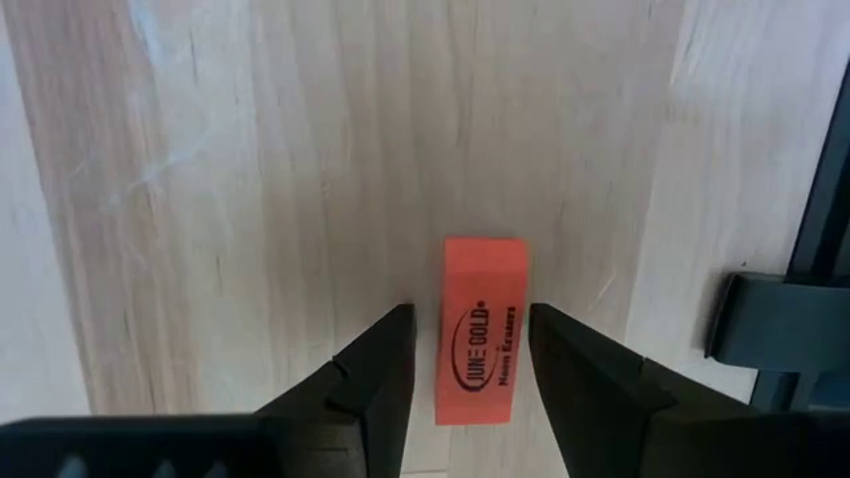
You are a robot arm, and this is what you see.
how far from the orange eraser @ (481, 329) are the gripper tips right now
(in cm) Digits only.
0.4

